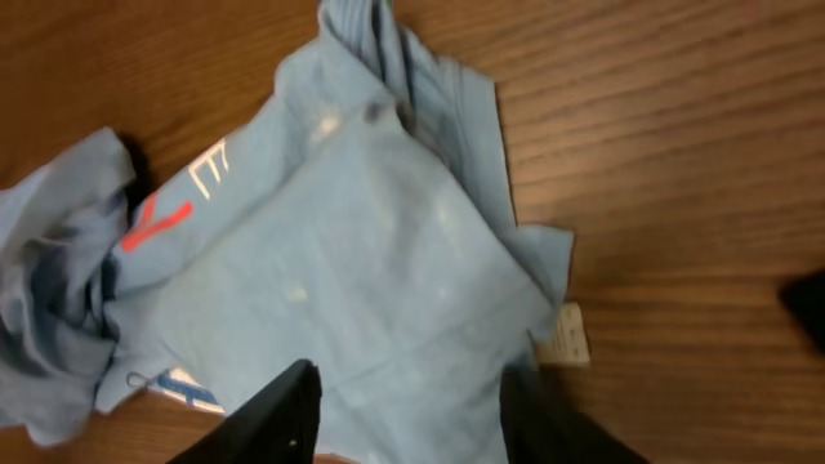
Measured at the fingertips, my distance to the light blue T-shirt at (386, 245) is 98 millimetres.
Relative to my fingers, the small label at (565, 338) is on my right.
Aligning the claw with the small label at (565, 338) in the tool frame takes 71 millimetres to the right and 53 millimetres down.
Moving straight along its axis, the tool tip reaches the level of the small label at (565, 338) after 82 millimetres.
